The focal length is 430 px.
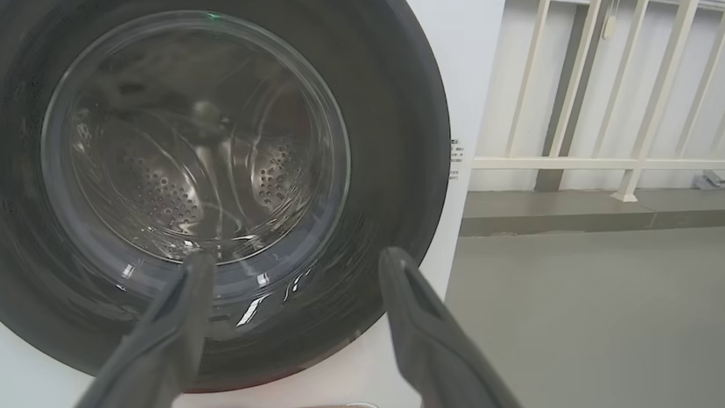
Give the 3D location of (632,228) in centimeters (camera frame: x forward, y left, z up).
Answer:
(164.3, -94.2, -8.7)

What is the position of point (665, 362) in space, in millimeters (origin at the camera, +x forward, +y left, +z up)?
(953, -611, -322)

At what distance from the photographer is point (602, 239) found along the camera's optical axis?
1527 mm

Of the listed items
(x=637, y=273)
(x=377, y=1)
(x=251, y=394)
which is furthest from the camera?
(x=637, y=273)

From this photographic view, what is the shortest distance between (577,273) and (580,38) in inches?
32.39

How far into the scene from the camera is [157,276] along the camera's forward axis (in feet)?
1.446

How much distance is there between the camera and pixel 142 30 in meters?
0.330

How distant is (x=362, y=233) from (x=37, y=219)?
1.036 ft

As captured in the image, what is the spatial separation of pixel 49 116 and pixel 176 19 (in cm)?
14.3

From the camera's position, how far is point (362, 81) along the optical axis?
392 mm

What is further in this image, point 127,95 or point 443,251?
point 443,251

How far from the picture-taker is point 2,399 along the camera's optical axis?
16.47 inches

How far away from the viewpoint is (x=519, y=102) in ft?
5.068

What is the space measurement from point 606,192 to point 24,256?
193.7cm

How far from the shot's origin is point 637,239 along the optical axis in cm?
155.1

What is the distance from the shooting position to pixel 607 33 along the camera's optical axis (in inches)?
60.48

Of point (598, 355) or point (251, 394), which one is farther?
point (598, 355)

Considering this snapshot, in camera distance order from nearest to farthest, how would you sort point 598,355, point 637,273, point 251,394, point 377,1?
1. point 377,1
2. point 251,394
3. point 598,355
4. point 637,273

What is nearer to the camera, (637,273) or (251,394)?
(251,394)

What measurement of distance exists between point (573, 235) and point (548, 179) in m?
0.318

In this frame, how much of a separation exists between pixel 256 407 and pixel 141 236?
26.0cm

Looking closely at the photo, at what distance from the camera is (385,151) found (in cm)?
42.2

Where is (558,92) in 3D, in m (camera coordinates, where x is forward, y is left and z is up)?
(1.628, -0.693, 0.400)
